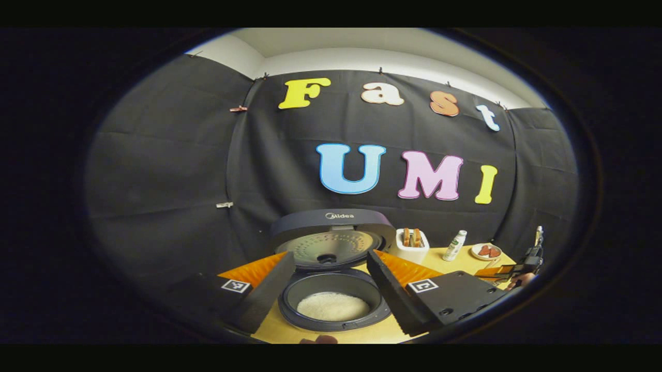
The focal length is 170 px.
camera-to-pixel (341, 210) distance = 25 centimetres
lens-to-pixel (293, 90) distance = 77 centimetres
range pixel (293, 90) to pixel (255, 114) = 27 centimetres
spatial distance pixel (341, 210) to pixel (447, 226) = 83 centimetres
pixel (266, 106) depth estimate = 80 centimetres
